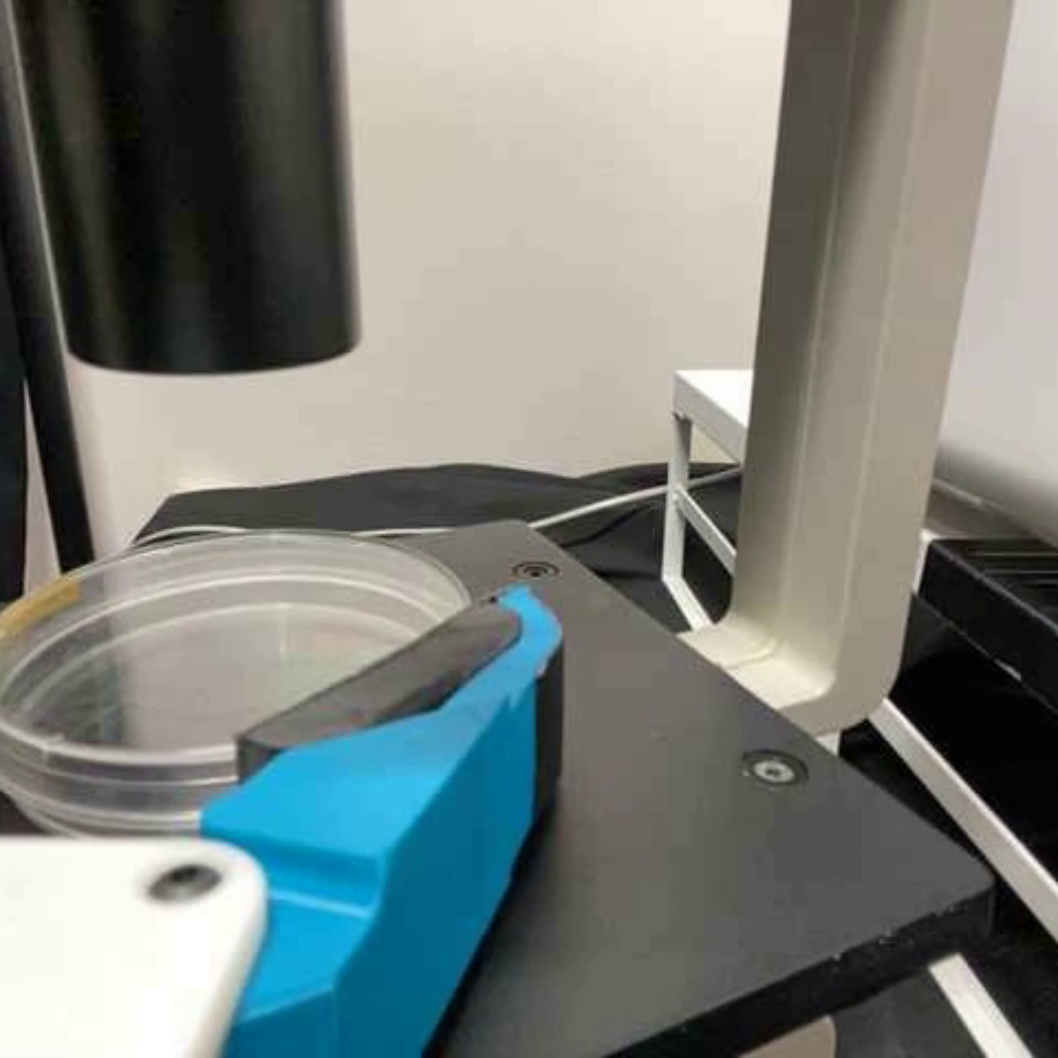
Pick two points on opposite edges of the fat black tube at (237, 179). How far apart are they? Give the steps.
Actual span: about 4.3 cm
Endpoints: (43, 192), (347, 173)
Span in pixels = sqrt((347 - 43)^2 + (192 - 173)^2) = 305 px
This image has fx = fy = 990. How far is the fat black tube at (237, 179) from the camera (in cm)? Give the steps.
Distance from the camera = focal length * actual span / span in pixels = 990 * 4.3 / 305 = 14.0 cm
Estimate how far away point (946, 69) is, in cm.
17.4
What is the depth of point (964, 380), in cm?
33.1
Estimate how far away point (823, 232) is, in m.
0.20
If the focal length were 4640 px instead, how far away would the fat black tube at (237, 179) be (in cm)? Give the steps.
Distance from the camera = focal length * actual span / span in pixels = 4640 * 4.3 / 305 = 65.4 cm
